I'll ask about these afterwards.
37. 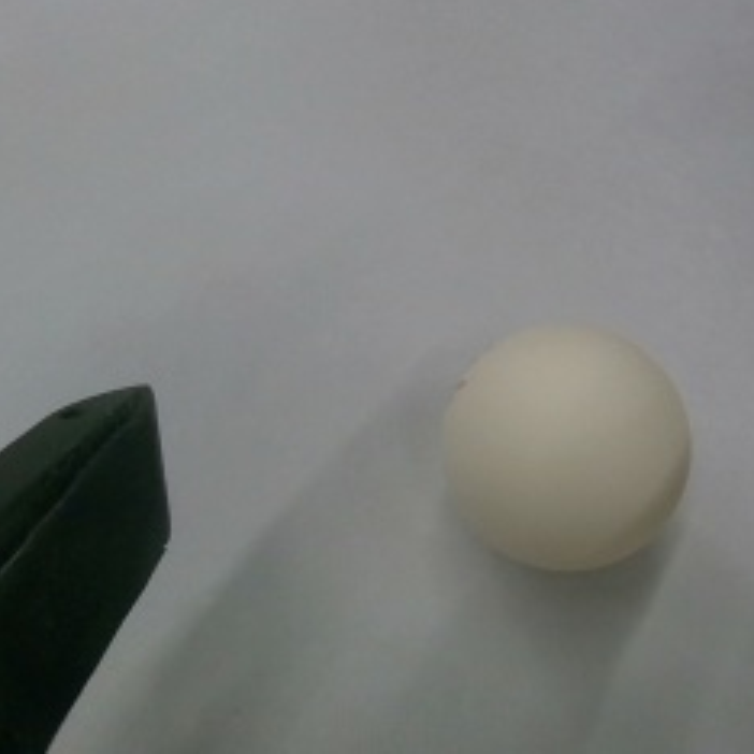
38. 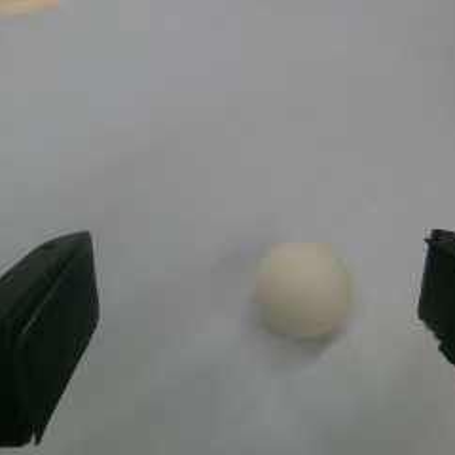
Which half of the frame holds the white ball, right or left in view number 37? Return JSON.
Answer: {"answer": "right"}
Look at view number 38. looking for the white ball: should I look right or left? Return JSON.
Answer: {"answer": "right"}
